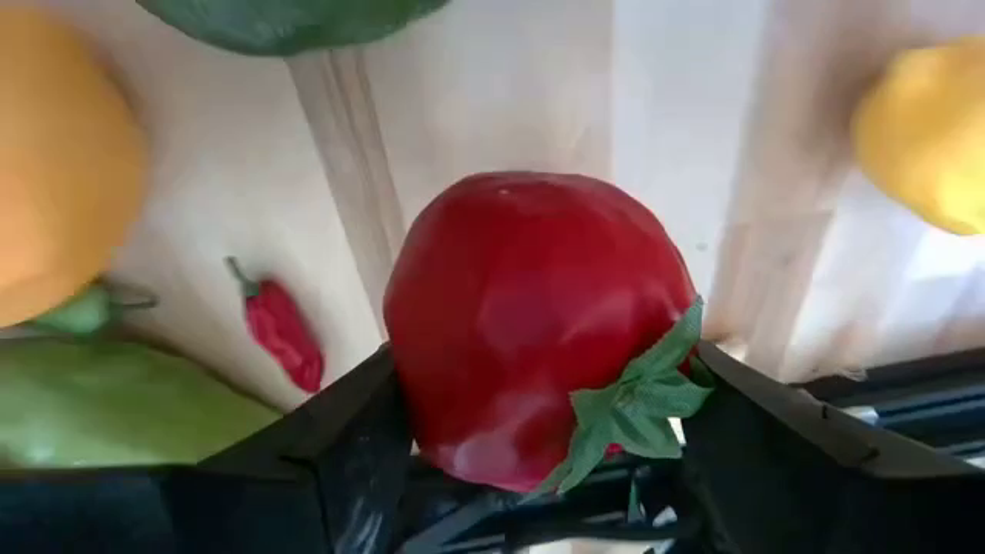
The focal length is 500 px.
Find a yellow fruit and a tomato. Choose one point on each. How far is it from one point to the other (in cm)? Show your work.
Yellow fruit: pixel (924, 131), depth ≈ 13.1 cm
Tomato: pixel (531, 323), depth ≈ 7.6 cm
Difference in the image plane ≈ 11.7 cm
Depth difference = 13.1 - 7.6 = 5.5 cm
Straight-line distance = √(difference in the image plane² + depth difference²) = √(11.7² + 5.5²) = 12.9 cm
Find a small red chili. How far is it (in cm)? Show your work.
Pixel: (282, 331)
Edges: (253, 339), (299, 306)
Apparent size = √((299 - 253)² + (339 - 306)²) = 57 px
Physical size ≈ 1.9 cm
Distance = focal length × physical size / apparent size = 500 × 1.9 / 57 = 16.7 cm
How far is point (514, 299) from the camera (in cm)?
7.6
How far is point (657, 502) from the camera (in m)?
0.220
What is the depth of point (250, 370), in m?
0.193
